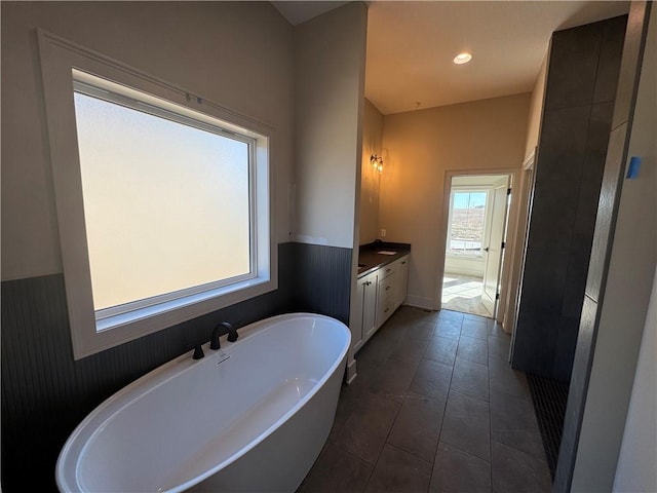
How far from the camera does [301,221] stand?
90.3 inches

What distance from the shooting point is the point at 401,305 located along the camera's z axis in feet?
13.3

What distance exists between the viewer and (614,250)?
88 cm

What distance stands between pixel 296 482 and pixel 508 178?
12.8ft

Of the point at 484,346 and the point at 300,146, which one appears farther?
the point at 484,346

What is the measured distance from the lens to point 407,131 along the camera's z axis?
380cm

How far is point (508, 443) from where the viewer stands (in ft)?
5.43

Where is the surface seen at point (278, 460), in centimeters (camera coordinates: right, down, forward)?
(-23, 97, 115)

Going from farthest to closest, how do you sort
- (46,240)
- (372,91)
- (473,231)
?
(473,231) > (372,91) > (46,240)

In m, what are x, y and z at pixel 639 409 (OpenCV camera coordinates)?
(1.01, 0.53, 0.82)

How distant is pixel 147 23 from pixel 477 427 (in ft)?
10.3

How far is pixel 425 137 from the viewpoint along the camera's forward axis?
3.68 m

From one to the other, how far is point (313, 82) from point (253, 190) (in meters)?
1.03

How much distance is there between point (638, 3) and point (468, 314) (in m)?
3.52

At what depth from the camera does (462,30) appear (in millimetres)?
2076

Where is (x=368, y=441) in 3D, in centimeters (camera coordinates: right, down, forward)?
(26, 127, 164)

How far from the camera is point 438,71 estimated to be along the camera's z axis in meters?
2.69

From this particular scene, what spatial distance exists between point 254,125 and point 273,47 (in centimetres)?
69

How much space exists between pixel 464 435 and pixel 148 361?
2040 mm

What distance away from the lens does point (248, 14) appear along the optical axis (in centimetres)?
175

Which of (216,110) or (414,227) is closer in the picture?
(216,110)

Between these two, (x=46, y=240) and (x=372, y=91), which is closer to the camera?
(x=46, y=240)

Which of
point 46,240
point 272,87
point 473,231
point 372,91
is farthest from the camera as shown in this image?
point 473,231
